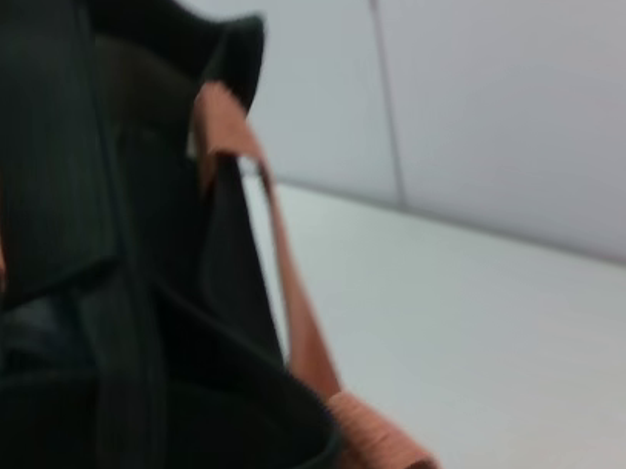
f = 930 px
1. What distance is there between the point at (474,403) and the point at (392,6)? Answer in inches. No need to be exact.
13
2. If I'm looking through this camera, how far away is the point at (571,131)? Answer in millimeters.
655
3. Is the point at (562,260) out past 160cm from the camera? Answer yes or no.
No
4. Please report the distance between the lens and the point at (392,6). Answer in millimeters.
723
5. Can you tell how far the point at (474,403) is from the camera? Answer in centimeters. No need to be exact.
53
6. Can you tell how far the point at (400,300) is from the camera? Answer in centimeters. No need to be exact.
65
